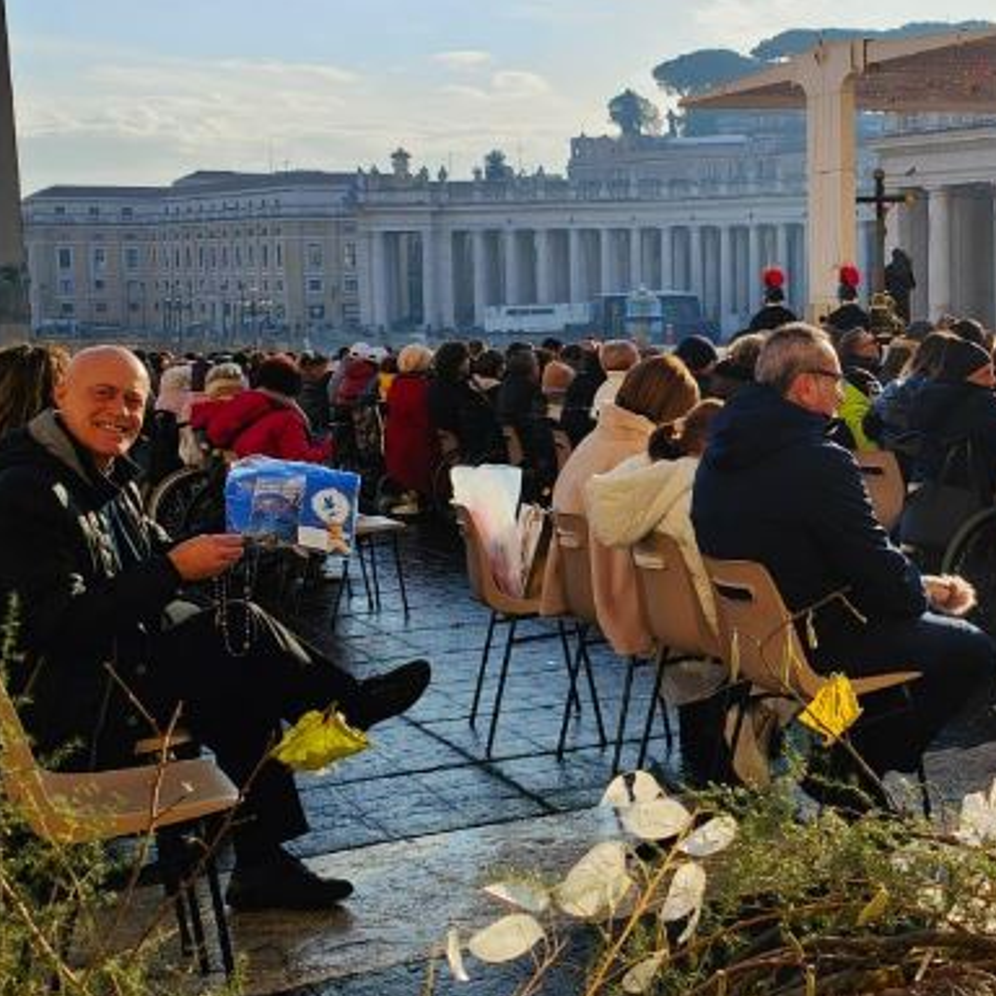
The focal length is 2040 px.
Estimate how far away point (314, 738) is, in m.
3.129
